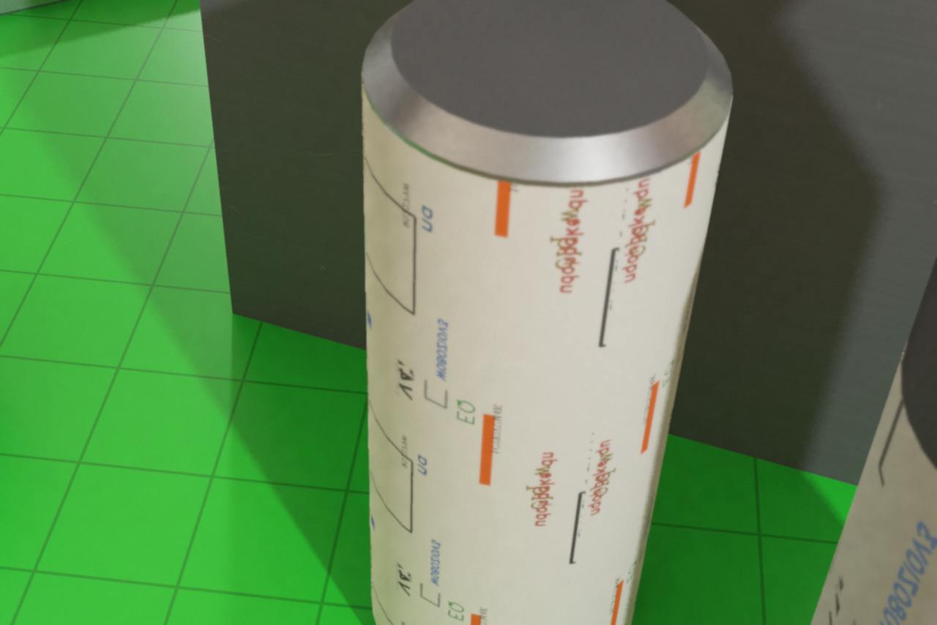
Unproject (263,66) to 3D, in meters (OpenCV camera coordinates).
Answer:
(-0.043, -0.052, 0.299)

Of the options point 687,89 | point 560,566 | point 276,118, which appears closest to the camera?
point 687,89

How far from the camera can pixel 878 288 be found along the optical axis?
0.282 meters

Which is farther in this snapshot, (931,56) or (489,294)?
(931,56)

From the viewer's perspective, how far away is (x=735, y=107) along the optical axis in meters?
0.266

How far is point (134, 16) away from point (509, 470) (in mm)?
287

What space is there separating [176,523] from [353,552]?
0.128 feet

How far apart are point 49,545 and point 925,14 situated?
0.665ft

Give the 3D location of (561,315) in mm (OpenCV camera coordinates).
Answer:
(13, 0, 199)

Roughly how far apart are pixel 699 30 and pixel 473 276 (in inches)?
1.96

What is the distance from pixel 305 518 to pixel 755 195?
11.8 centimetres

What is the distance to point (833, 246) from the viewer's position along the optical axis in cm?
27.9

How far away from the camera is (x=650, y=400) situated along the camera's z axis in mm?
222

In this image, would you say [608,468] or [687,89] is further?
[608,468]

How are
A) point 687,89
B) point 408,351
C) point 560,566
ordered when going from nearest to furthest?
point 687,89, point 408,351, point 560,566

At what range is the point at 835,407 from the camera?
305 millimetres

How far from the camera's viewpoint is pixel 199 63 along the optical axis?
0.436 metres

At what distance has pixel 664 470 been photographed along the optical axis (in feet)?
1.048

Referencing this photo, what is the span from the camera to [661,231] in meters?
0.195

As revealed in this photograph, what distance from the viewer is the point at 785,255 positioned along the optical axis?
0.284 metres

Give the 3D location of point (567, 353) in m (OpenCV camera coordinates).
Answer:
(0.014, 0.006, 0.204)

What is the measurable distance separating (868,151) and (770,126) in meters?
0.019
